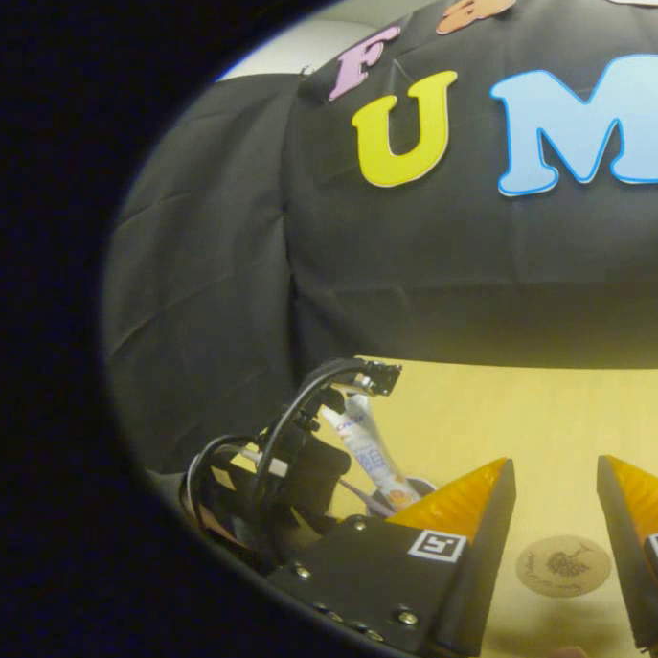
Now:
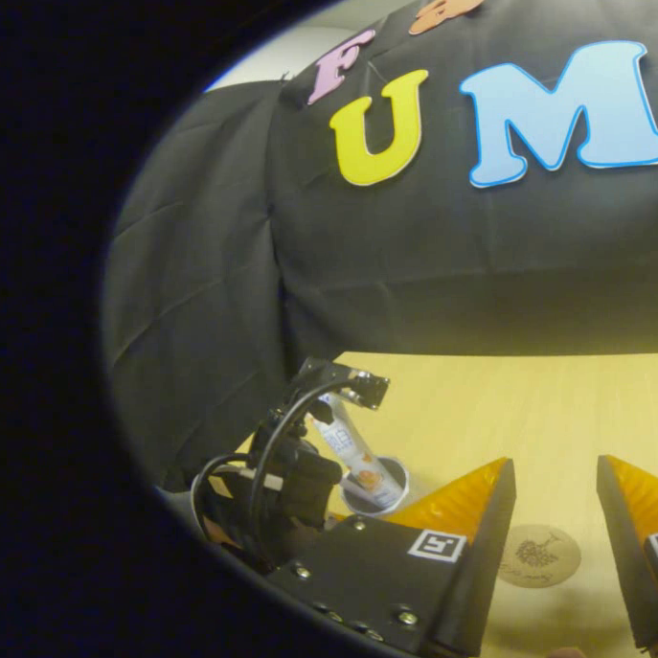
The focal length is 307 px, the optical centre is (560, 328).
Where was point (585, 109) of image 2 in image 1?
[620, 123]
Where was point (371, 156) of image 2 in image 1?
[394, 157]
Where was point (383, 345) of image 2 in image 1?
[397, 350]
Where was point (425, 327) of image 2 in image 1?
[443, 333]
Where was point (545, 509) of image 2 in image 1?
[573, 519]
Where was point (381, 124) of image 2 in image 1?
[406, 125]
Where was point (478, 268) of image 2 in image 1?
[502, 277]
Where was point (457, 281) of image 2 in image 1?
[479, 289]
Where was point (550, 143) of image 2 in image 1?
[583, 155]
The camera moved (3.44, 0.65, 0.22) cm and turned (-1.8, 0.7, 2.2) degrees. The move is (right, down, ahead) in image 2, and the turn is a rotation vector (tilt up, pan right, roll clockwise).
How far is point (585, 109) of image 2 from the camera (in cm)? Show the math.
Match in image 1: (620, 123)
Lens distortion: too large to triangulate
Depth ≈ 36.3 cm
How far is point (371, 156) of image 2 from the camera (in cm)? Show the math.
Match in image 1: (394, 157)
Lens distortion: too large to triangulate
Depth ≈ 48.6 cm
